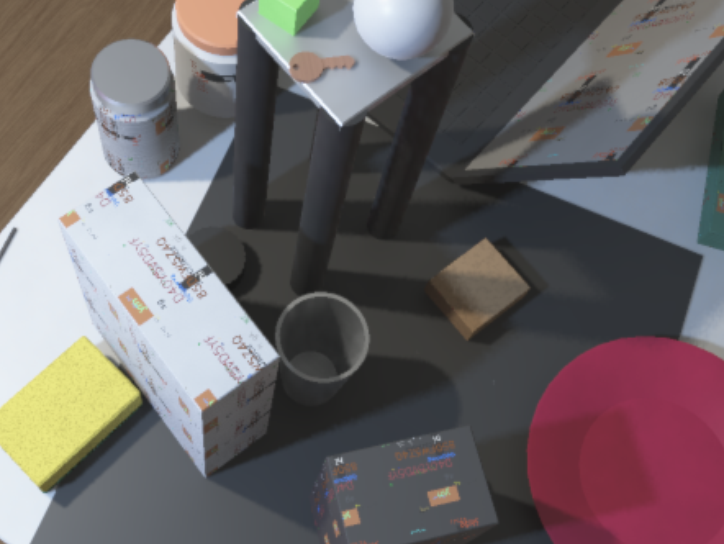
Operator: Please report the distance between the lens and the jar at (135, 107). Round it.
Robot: 80 cm
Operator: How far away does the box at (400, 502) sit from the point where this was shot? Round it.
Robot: 69 cm
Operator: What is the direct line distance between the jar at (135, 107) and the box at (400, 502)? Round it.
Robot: 35 cm
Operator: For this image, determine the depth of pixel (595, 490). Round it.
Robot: 86 cm
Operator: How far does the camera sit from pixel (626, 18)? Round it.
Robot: 97 cm
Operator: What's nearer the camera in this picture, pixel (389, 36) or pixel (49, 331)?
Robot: pixel (389, 36)
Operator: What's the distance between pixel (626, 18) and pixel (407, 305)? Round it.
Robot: 32 cm
